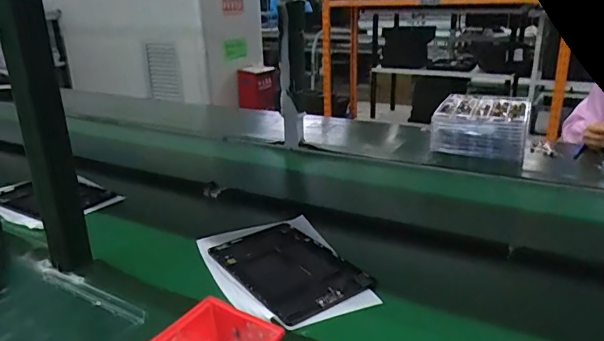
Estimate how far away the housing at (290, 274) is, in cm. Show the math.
Edges: (208, 250), (374, 283)
True size ≈ 26.3 cm
Size in pixels = √((374 - 208)² + (283 - 250)²) = 169 px
Focal length ≈ 480 px
Depth = focal length · true size / size in pixels = 480 · 26.3 / 169 = 74.7 cm
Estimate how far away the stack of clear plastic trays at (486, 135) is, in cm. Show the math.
Edges: (429, 130), (528, 130)
True size ≈ 28.5 cm
Size in pixels = 528 - 429 = 99 px
Depth = focal length · true size / size in pixels = 480 · 28.5 / 99 = 138.2 cm
